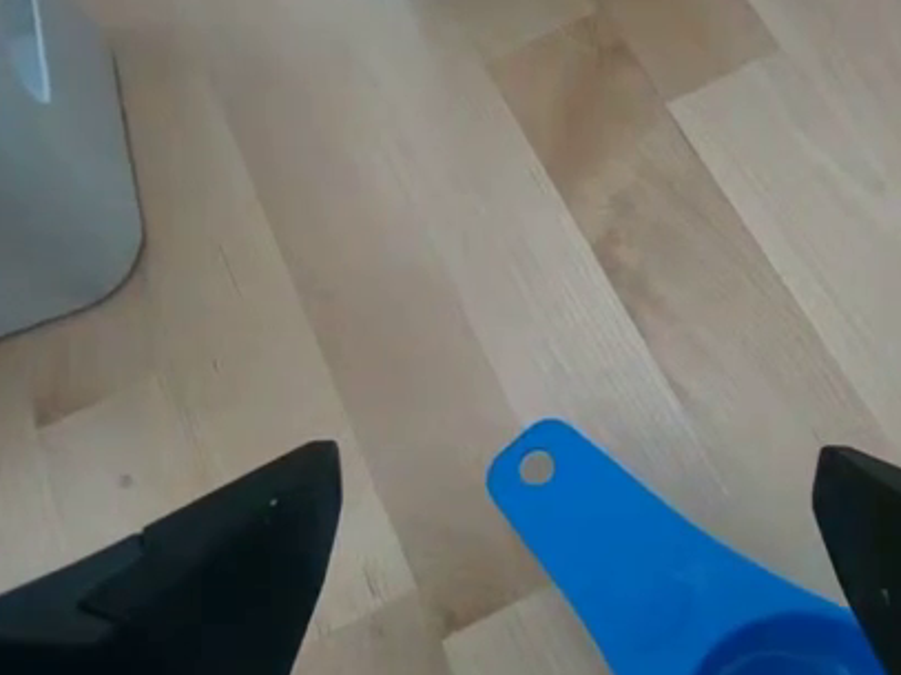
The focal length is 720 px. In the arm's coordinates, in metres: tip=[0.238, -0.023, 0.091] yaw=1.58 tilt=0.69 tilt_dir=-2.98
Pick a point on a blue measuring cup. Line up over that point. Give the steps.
Blue measuring cup: at (738, 658)
Going straight down, the gripper lands at: (600, 515)
Gap right in the picture ~ 0.033 m
Gap up in the picture ~ -0.033 m
Picture right, in the arm's axes = (cos(yaw), sin(yaw)) = (cos(1.58), sin(1.58)) = (-0.009, 1.000)
Picture up, in the arm's axes = (-sin(yaw), cos(yaw)) = (-1.000, -0.009)
Move = gap right * picture right + gap up * picture up = 0.033 * (-0.009, 1.000) + (-0.033) * (-1.000, -0.009) = (0.033, 0.033) m
New position = tip + move = (0.238, -0.023) + (0.033, 0.033) = (0.271, 0.010) m
Distance to move = sqrt(0.033**2 + 0.033**2) = 0.047 m
Lined up before the move (within 0.02 m)? 0.047 >= 0.02, so no
